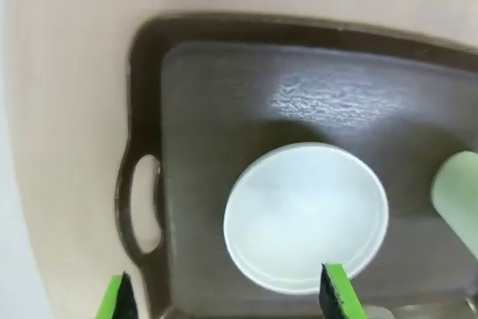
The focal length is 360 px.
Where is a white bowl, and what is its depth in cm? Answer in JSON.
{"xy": [305, 218], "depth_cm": 28.7}
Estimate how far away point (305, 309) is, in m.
0.338
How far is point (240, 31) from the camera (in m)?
0.228
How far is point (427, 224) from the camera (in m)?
0.309
